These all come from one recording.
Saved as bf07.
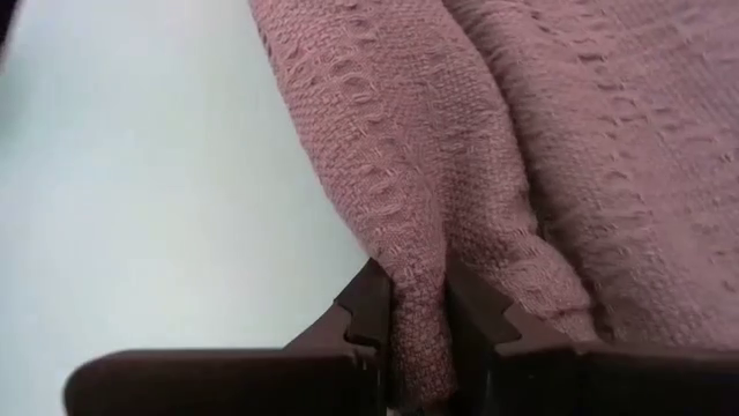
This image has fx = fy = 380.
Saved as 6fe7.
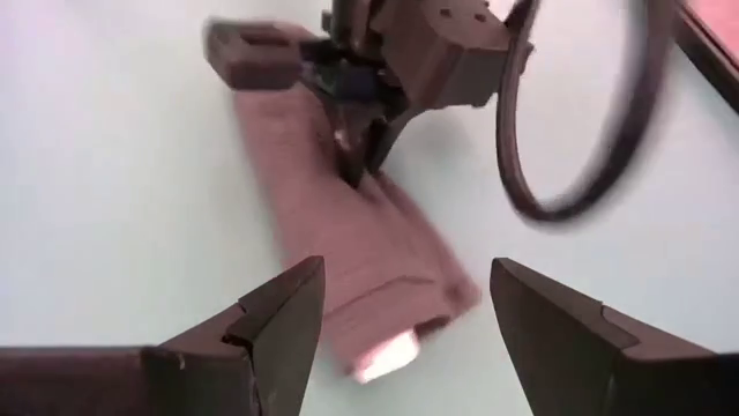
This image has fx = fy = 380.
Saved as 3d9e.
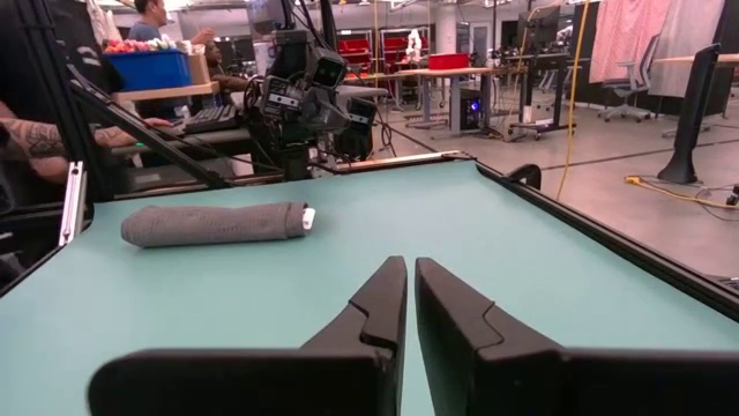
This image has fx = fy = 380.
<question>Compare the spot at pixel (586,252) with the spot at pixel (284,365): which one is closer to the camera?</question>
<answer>spot at pixel (284,365)</answer>
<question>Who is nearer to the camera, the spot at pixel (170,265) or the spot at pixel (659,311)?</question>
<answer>spot at pixel (659,311)</answer>
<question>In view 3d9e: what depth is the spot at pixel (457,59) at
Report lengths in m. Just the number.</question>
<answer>3.235</answer>
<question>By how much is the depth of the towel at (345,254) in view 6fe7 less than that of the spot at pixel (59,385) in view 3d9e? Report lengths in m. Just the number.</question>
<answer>0.053</answer>
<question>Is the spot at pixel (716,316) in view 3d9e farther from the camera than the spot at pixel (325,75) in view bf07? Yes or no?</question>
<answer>Yes</answer>
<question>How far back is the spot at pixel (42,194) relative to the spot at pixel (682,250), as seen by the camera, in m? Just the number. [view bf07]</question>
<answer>0.098</answer>
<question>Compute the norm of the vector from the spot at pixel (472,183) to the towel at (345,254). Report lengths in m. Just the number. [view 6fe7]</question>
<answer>0.114</answer>
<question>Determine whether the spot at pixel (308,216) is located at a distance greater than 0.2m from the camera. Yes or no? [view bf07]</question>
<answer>No</answer>
